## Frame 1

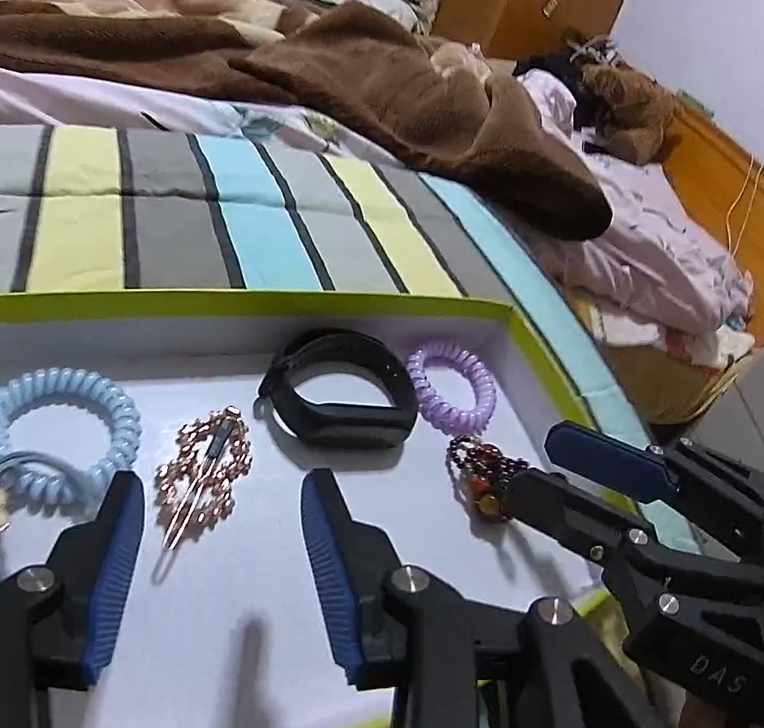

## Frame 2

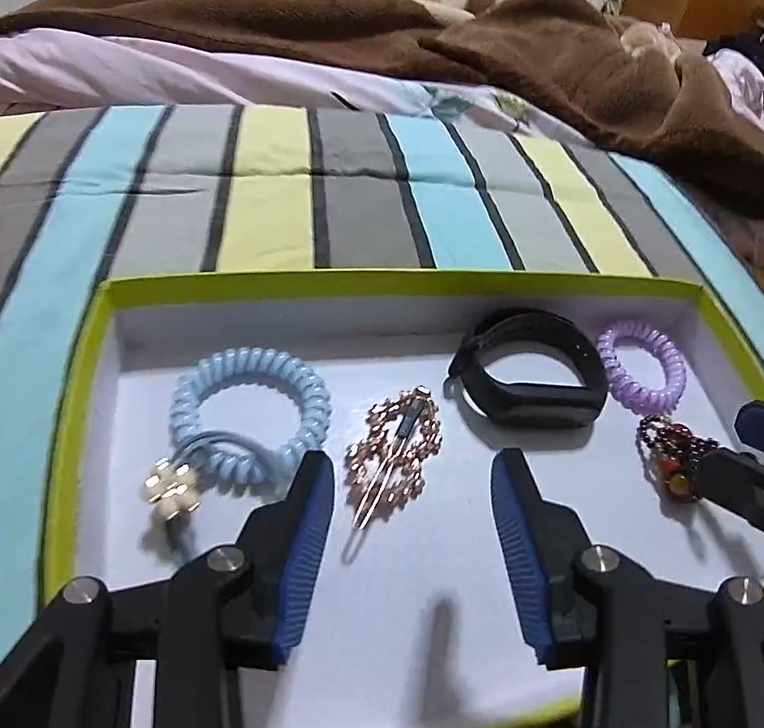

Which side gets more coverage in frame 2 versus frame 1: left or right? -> Left
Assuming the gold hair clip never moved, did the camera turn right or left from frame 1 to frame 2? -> Left
